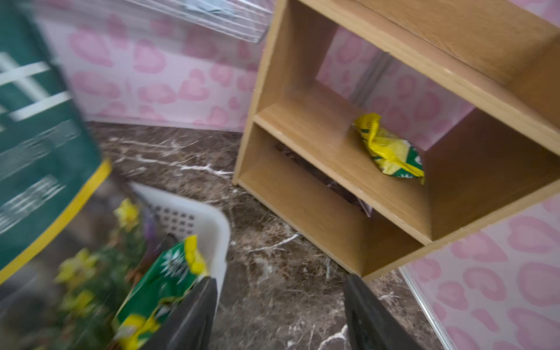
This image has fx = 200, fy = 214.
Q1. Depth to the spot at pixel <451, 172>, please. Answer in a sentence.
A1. The camera sees the spot at pixel <451, 172> at a depth of 0.313 m.

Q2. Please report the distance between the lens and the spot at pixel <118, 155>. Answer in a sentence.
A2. Along the camera's viewing axis, the spot at pixel <118, 155> is 0.381 m out.

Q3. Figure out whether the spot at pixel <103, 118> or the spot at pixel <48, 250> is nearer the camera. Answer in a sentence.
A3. Between the spot at pixel <103, 118> and the spot at pixel <48, 250>, the nearer to the camera turns out to be the spot at pixel <48, 250>.

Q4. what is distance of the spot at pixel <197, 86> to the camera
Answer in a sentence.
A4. The estimated depth of the spot at pixel <197, 86> from the camera is 0.470 m.

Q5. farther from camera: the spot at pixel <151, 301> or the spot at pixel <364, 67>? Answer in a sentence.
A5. In terms of distance to the camera, between the spot at pixel <151, 301> and the spot at pixel <364, 67> the larger belongs to the spot at pixel <364, 67>.

